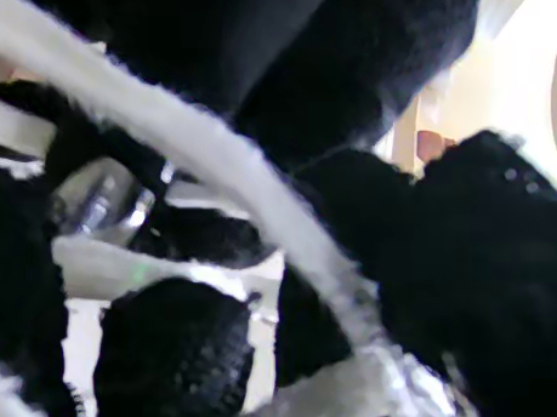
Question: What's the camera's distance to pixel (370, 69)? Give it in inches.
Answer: 5.5

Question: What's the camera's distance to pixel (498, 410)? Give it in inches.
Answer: 2.7

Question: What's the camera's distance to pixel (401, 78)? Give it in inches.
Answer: 5.6

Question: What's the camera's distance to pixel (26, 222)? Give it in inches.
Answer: 3.3

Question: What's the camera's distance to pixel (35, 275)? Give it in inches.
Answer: 3.2

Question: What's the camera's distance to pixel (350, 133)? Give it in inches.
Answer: 5.4

